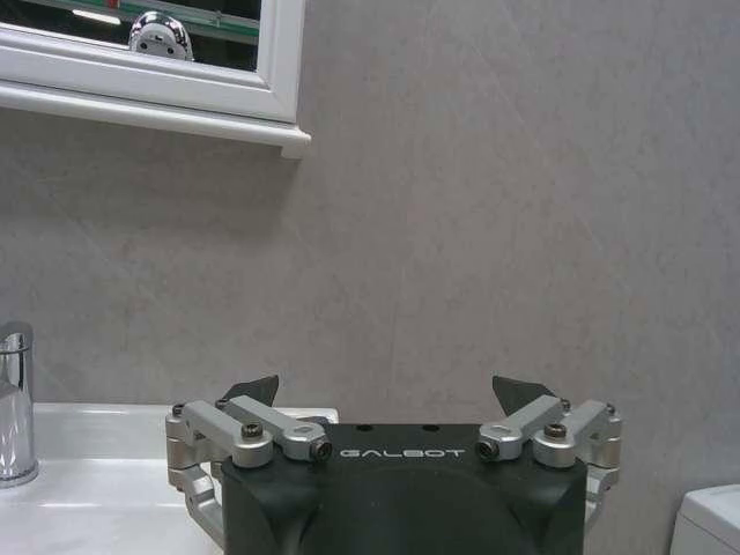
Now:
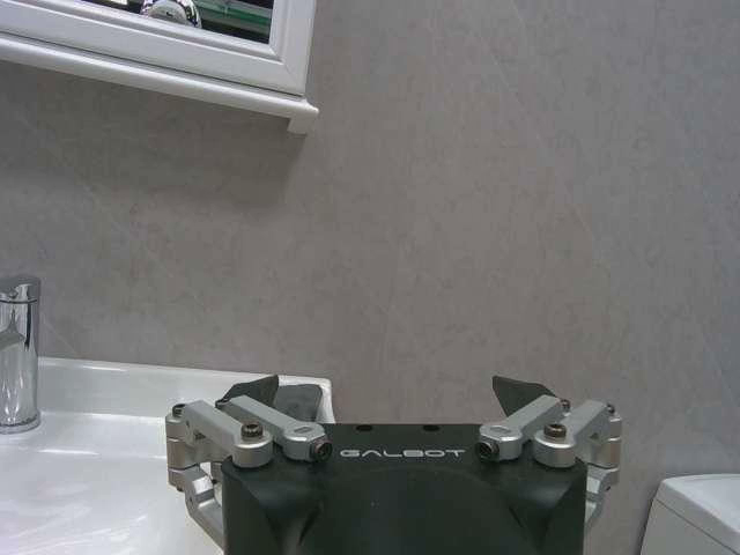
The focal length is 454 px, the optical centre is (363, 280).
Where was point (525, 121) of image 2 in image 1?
[525, 133]
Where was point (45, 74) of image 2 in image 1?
[29, 114]
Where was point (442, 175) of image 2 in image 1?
[442, 192]
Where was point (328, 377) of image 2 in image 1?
[335, 407]
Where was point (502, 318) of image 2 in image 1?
[511, 336]
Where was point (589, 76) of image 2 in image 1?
[588, 83]
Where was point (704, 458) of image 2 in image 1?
[728, 467]
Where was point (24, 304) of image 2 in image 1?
[16, 354]
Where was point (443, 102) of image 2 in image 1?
[440, 118]
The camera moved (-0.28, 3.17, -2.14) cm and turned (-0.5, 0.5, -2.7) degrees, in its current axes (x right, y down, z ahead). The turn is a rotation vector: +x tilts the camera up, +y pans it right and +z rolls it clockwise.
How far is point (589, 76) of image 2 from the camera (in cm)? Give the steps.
Same point in image 1: (588, 83)
Lens distortion: small
Without the rotation = (588, 83) rotated by (0.5, -0.5, 2.7) degrees = (593, 90)
Parallax in y = 90 − 76 = 14 px
Pixels from centre = 90 − 280 = -190 px
Depth = (focal length × move down − pixels from centre × move ahead) / parallax = (454 × 3.17 − (-190) × (-2.14)) / 14 = (1439.18 − 406.6) / 14 = 1032.58 / 14 = 73.8 cm
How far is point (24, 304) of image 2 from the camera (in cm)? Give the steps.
Same point in image 1: (16, 354)
Lens distortion: small
Without the rotation = (16, 354) rotated by (0.5, -0.5, 2.7) degrees = (7, 334)
Parallax in y = 334 − 304 = 30 px
Pixels from centre = 334 − 280 = 54 px
Depth = (focal length × move down − pixels from centre × move ahead) / parallax = (454 × 3.17 − 54 × (-2.14)) / 30 = (1439.18 − (-115.56)) / 30 = 1554.74 / 30 = 51.8 cm
